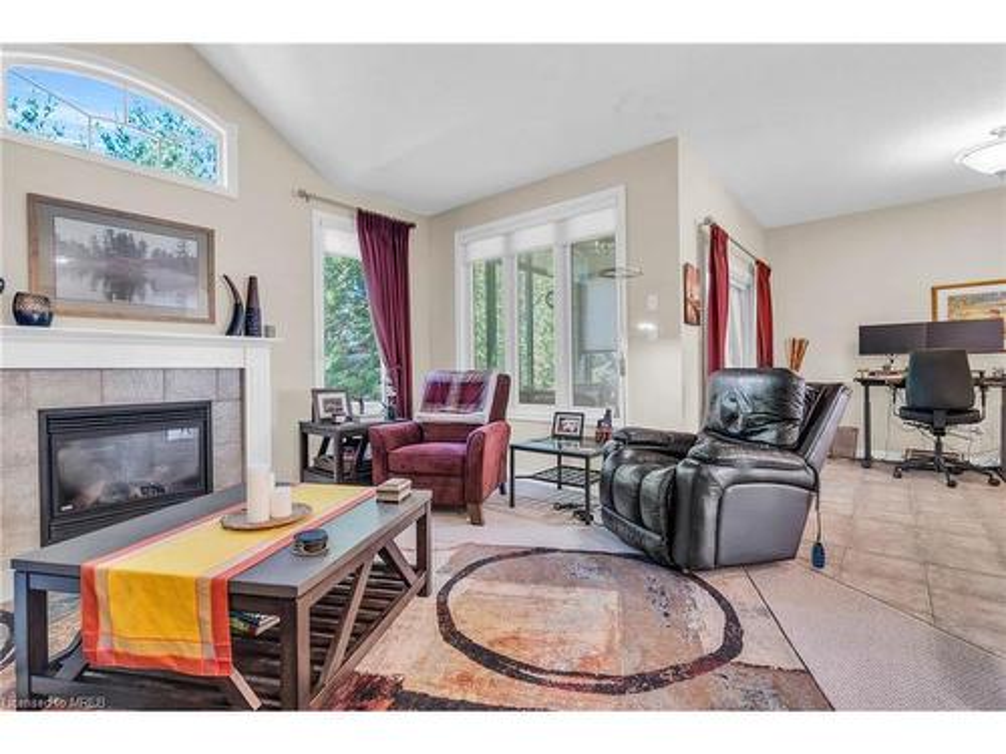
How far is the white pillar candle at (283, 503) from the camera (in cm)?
170.5
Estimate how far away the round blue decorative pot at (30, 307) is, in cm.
251.8
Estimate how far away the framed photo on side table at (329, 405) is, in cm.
375.6
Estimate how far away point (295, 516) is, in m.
1.648
